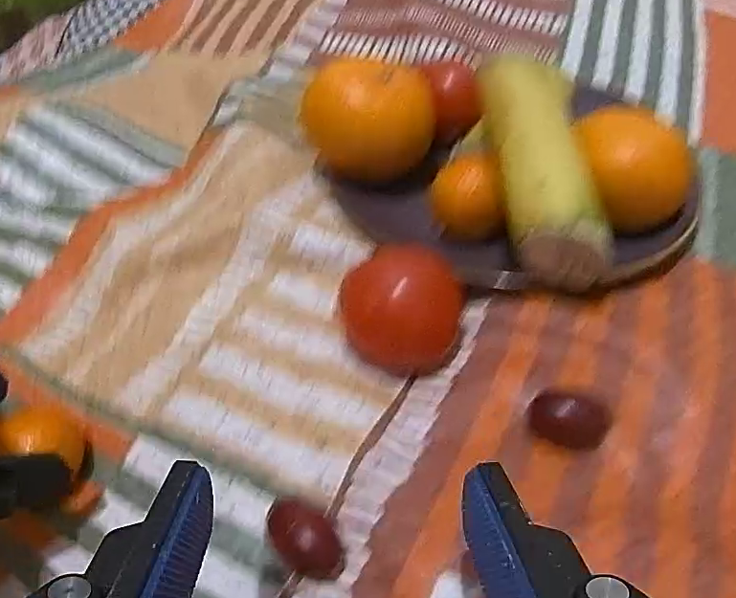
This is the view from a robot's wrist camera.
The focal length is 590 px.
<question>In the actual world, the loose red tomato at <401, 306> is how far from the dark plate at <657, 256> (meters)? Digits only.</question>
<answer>0.114</answer>
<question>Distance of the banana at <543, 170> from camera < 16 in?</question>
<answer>yes</answer>
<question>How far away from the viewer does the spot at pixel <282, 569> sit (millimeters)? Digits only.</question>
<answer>164</answer>
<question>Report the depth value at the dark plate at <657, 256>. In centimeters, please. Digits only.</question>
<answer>22.5</answer>
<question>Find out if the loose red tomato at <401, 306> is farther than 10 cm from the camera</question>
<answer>yes</answer>
